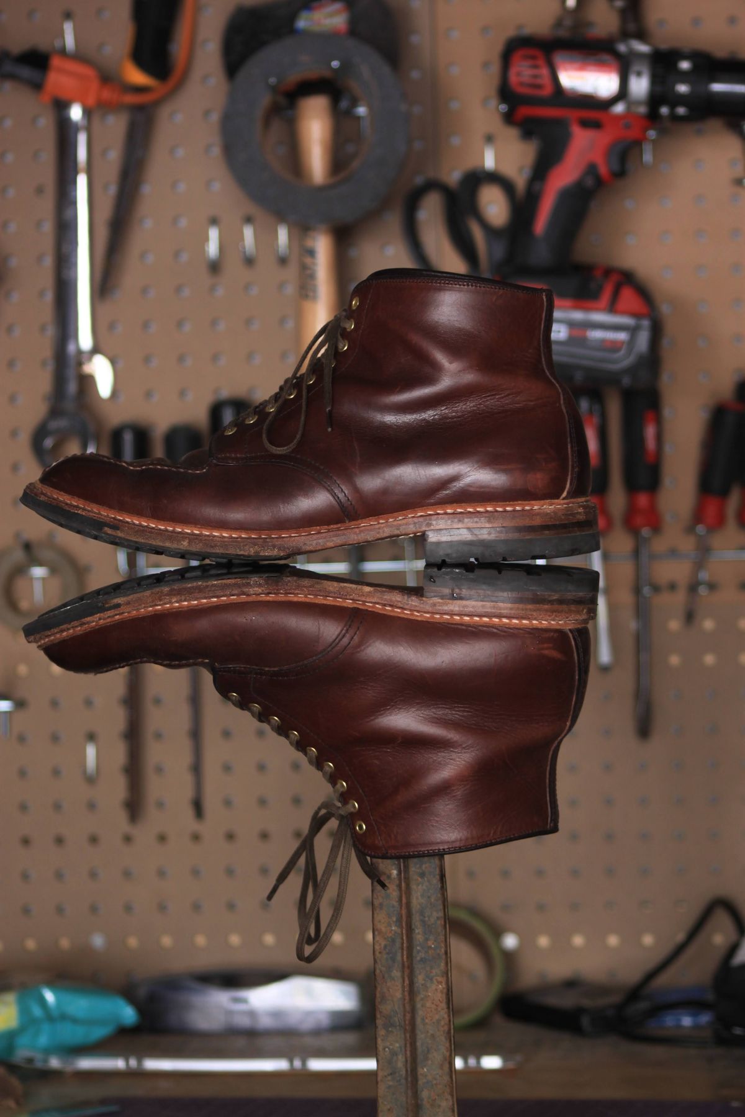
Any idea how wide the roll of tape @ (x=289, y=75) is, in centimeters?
13 cm

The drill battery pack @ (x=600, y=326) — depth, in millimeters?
1027 mm

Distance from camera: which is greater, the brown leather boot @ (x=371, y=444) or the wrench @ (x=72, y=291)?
The wrench

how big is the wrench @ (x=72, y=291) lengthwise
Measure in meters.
0.32 m

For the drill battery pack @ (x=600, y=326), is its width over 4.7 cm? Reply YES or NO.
YES

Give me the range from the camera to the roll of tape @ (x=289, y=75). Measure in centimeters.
103 cm

